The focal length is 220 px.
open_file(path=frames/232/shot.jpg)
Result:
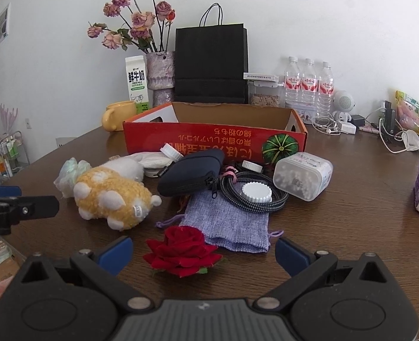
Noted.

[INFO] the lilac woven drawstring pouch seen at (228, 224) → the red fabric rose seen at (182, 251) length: 7.4 centimetres.
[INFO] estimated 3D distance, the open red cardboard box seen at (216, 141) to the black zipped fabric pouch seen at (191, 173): 12.8 centimetres.
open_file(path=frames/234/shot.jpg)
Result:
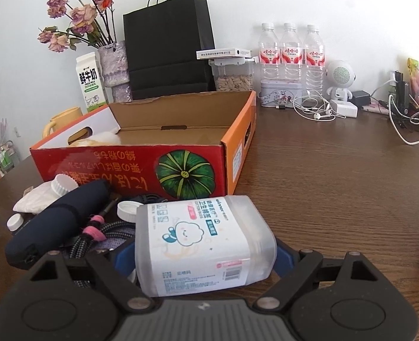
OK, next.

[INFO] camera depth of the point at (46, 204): 22.2 centimetres.
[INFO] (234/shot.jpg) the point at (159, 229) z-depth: 10.8 centimetres.
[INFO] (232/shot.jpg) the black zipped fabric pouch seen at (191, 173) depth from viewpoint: 24.8 centimetres.
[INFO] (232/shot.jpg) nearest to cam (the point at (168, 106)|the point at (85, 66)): The point at (168, 106).
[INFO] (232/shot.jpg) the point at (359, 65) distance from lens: 62.6 centimetres.
